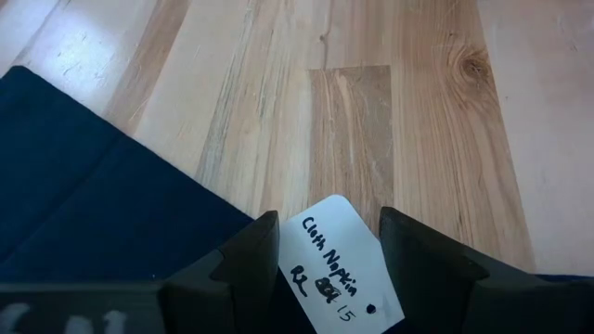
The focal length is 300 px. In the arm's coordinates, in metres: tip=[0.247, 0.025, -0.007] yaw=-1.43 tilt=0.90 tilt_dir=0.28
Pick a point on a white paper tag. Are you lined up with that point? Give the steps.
White paper tag: pixel (342, 264)
Going straight down, the gripper lands at: (328, 225)
Error right in the image ≈ 0.004 m
Error up in the image ≈ -0.016 m
Image right, in the arm's axes = (cos(yaw), sin(yaw)) = (cos(-1.43), sin(-1.43)) = (0.140, -0.990)
Image up, in the arm's axes = (-sin(yaw), cos(yaw)) = (0.990, 0.140)
Move = error right × image right + error up × image up = 0.004 × (0.140, -0.990) + (-0.016) × (0.990, 0.140) = (-0.015, -0.006) m
Target = tip + move = (0.247, 0.025) + (-0.015, -0.006) = (0.232, 0.019) m
Distance to move = √((-0.015)² + (-0.006)²) = 0.016 m
Lined up (within 0.02 m)? 0.016 < 0.02, so yes
